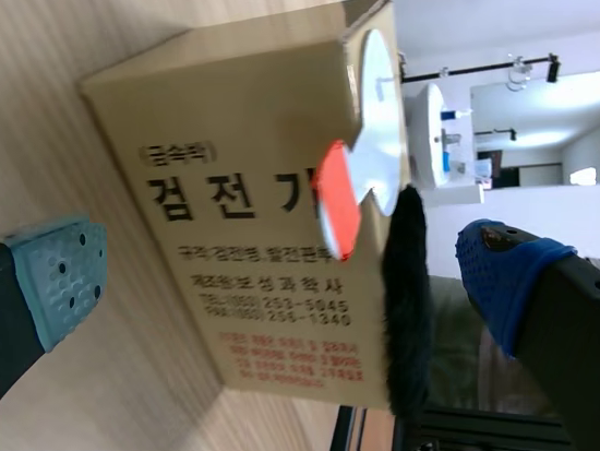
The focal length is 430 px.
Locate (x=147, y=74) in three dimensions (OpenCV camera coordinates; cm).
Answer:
(-5.1, -5.0, 14.4)

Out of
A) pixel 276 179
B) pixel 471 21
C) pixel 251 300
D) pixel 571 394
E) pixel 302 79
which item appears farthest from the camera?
pixel 471 21

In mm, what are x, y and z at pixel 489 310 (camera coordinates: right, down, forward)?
(45, 20, 99)

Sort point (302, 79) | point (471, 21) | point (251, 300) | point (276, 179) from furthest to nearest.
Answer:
point (471, 21) → point (251, 300) → point (276, 179) → point (302, 79)

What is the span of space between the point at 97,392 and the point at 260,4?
26.3 cm

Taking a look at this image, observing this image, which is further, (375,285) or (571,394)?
(375,285)

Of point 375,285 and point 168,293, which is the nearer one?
point 375,285

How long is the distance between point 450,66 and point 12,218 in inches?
100.44

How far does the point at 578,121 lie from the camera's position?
223.3 cm

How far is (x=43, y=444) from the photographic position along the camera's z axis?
148 millimetres

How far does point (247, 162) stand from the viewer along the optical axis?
0.15m

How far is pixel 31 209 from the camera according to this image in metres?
0.15

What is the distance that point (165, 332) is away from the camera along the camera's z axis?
205 mm

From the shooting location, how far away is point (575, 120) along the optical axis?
223.7 centimetres

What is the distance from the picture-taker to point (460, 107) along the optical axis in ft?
7.71

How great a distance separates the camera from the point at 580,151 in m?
2.25

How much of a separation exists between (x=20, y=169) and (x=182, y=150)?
52 millimetres

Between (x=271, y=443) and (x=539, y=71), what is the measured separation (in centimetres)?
203.9

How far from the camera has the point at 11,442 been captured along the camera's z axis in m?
0.14

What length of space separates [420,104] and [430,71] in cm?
38.9

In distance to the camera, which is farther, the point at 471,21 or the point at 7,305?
the point at 471,21

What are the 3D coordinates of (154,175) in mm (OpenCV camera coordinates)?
(-56, -20, 168)

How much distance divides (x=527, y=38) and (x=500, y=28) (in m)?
0.21
